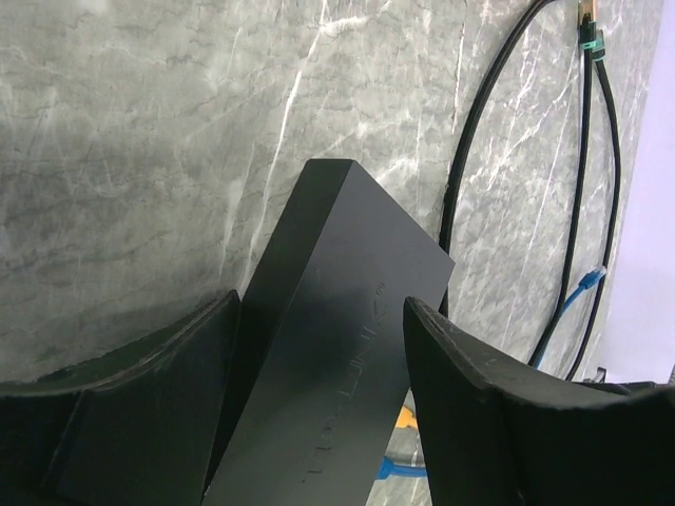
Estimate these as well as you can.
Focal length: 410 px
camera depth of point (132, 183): 12.2 centimetres
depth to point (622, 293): 72.9 centimetres
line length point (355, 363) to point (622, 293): 75.2 centimetres
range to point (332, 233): 15.0 centimetres
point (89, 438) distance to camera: 6.1 centimetres
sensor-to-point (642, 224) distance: 69.9 centimetres
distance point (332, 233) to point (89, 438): 10.2 centimetres
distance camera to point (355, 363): 17.2 centimetres
